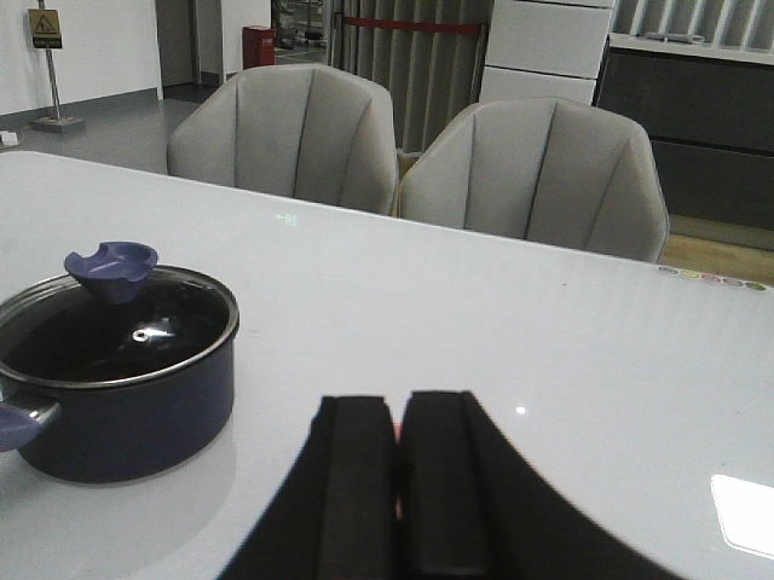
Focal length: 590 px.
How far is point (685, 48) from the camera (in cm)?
262.4
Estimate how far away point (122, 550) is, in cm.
37.5
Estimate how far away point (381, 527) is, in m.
0.083
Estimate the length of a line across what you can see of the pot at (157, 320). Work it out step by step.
Physical size ≈ 17.0 cm
Opposite edges: (119, 242), (119, 480)
Size in pixels = 480 − 242 = 238 px
